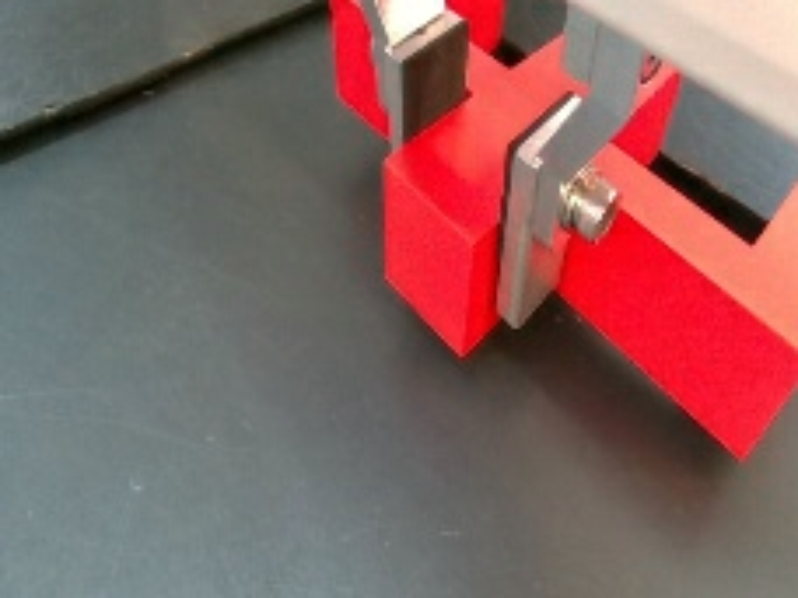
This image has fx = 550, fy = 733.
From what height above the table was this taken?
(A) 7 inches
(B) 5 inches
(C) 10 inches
B
